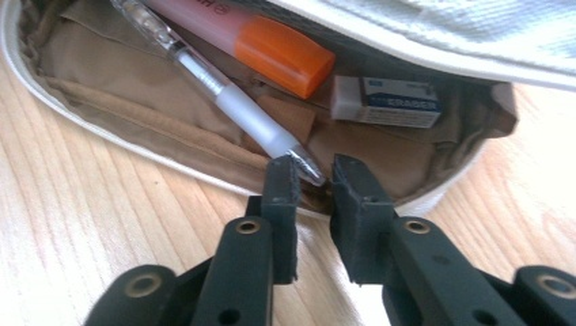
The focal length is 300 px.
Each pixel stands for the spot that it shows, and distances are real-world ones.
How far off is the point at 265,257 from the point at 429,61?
5.7cm

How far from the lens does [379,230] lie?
0.071 metres

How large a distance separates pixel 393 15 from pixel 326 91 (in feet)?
0.223

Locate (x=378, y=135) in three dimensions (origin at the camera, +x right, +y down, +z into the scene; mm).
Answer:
(40, -12, 131)

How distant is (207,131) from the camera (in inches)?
5.05

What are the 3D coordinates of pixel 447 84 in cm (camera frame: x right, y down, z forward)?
(7.2, -3.5, 13.2)

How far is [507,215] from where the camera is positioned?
0.123 meters

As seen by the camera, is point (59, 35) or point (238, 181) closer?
point (238, 181)

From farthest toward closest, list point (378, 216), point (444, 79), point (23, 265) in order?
point (444, 79), point (23, 265), point (378, 216)

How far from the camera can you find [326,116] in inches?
5.22

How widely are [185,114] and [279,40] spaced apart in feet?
0.175

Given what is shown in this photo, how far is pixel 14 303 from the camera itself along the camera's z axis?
10.6cm

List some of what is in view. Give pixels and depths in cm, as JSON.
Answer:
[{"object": "white eraser", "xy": [385, 102], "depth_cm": 12.4}, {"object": "orange marker", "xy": [272, 52], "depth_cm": 12.9}, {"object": "pen", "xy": [224, 87], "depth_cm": 11.6}]

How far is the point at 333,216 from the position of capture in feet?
0.302

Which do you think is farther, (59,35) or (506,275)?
(59,35)

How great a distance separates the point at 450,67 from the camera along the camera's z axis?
68 mm

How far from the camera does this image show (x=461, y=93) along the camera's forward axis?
0.428 ft

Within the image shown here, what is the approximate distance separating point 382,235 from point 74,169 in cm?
13.0
